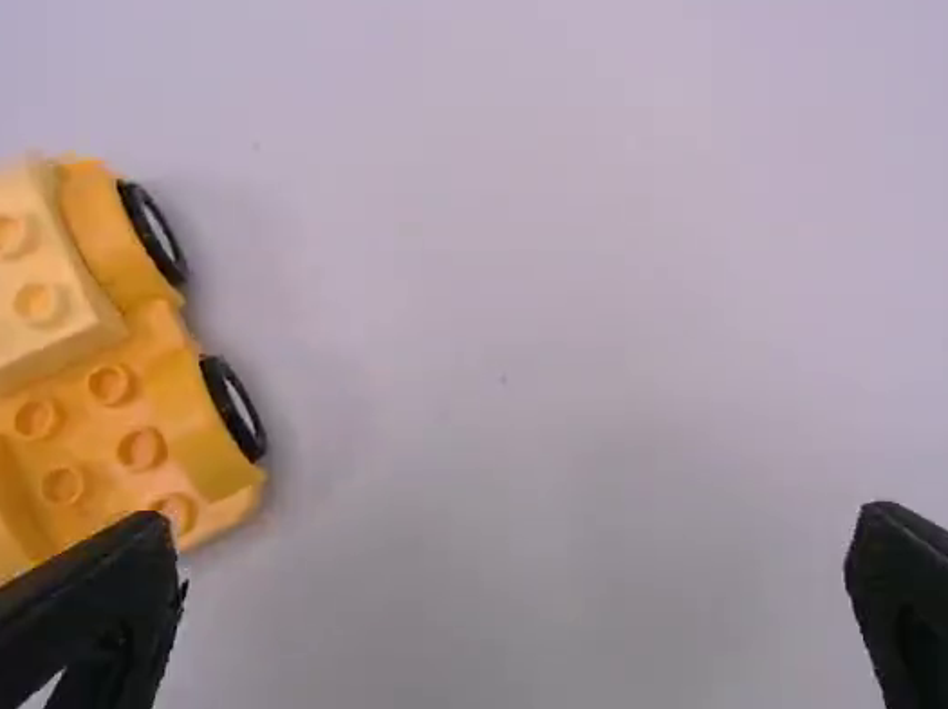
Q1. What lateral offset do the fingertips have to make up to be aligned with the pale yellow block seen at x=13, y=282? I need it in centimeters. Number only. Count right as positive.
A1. -10.2

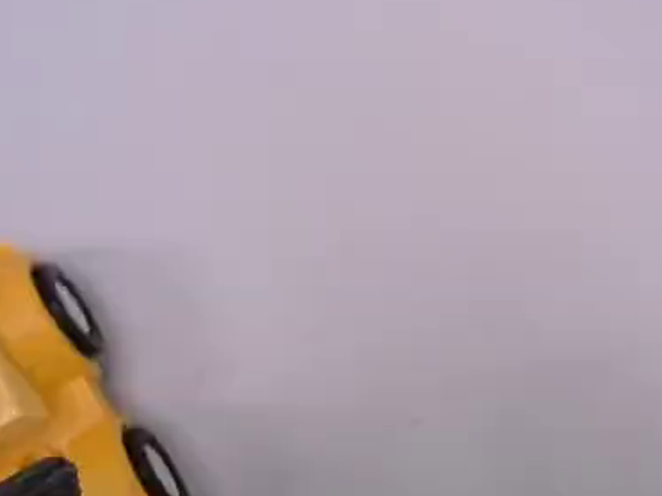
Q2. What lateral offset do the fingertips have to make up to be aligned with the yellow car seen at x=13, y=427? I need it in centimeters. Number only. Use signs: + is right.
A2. -8.8

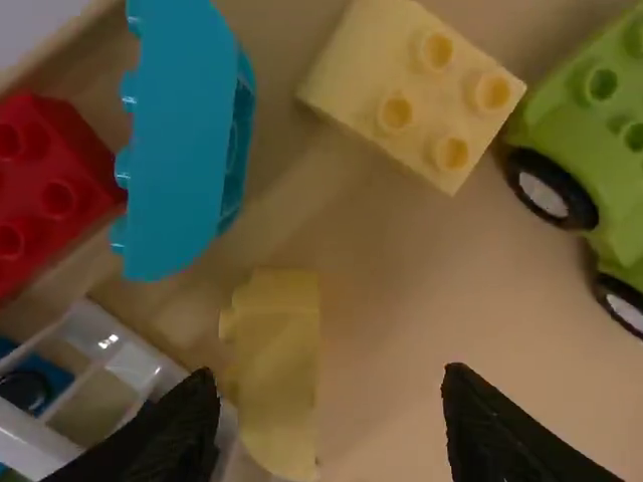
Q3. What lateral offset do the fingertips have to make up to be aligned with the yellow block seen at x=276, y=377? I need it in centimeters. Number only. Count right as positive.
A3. -1.4

